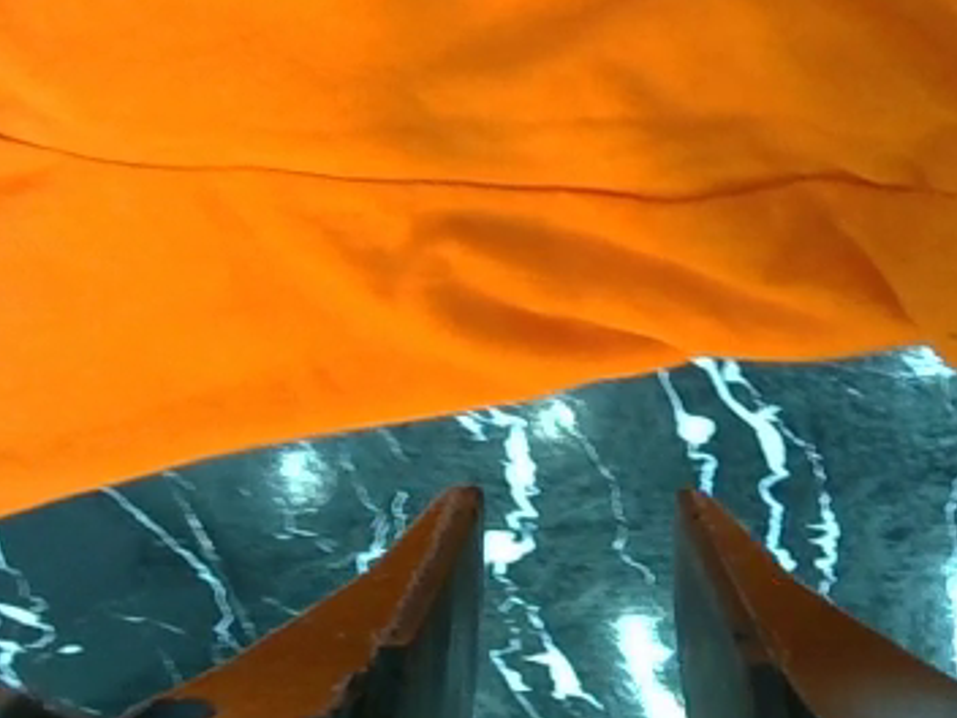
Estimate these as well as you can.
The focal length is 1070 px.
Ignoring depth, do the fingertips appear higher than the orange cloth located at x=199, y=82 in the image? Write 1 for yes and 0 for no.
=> 0.
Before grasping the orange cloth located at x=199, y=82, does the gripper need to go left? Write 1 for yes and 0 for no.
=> 1
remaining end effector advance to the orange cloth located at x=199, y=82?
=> About 84 mm, forward only.
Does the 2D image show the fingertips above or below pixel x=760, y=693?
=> In the 2D image, the fingertips are above pixel x=760, y=693.
